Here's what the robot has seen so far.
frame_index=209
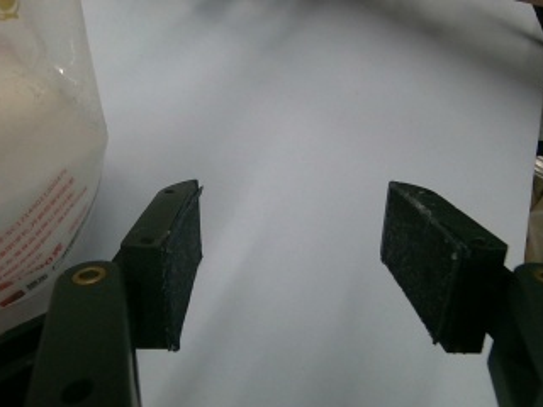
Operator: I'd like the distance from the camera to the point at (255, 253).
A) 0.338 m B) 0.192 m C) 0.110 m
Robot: B) 0.192 m
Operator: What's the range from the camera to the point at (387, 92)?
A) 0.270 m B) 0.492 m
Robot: A) 0.270 m
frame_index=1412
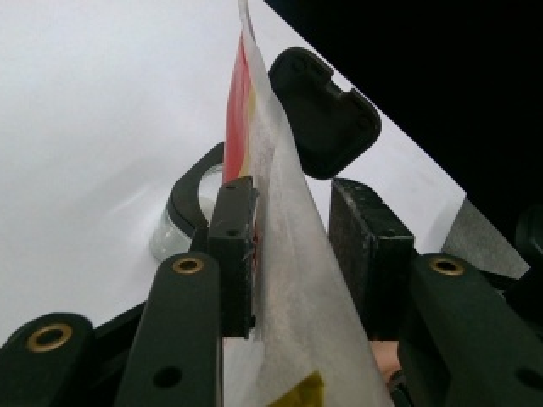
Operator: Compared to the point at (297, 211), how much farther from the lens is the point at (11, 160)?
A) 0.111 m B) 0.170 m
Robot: B) 0.170 m
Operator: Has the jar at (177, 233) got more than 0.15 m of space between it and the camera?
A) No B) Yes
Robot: B) Yes
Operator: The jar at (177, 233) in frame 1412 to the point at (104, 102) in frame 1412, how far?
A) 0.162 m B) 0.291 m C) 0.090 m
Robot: A) 0.162 m
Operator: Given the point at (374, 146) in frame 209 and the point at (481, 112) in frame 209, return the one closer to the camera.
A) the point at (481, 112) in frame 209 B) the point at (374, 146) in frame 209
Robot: B) the point at (374, 146) in frame 209
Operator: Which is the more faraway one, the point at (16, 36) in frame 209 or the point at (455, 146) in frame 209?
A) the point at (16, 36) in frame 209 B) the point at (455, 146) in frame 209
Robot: B) the point at (455, 146) in frame 209
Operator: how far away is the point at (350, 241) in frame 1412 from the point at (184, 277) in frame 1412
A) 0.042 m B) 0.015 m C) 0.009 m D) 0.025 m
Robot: A) 0.042 m
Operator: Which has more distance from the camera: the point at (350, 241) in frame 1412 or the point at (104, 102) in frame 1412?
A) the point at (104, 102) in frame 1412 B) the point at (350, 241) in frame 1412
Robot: A) the point at (104, 102) in frame 1412
